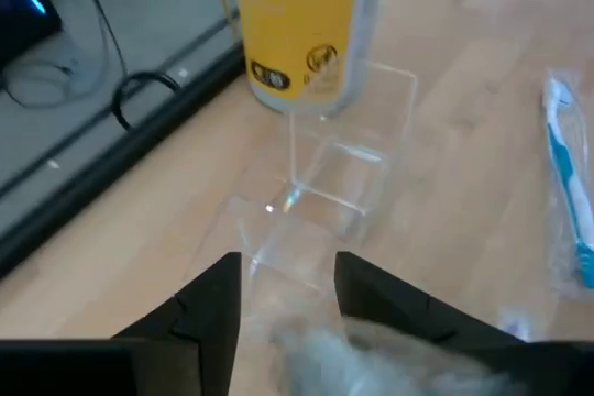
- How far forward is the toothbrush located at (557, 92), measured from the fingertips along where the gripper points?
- ~21.4cm
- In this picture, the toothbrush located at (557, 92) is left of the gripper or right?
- Right
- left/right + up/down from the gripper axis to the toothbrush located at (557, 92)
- Right 24.4cm; up 4.0cm
